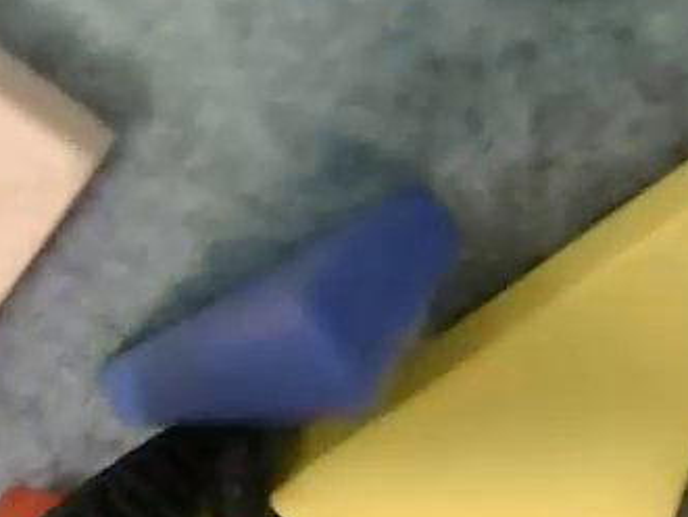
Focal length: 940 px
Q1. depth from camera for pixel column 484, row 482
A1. That's 10 cm.

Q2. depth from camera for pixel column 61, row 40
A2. That's 10 cm.

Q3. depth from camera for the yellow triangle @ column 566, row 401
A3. That's 10 cm.

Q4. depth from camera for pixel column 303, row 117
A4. That's 10 cm.

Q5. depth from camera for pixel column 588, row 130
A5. That's 10 cm.

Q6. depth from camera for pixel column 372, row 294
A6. That's 9 cm.

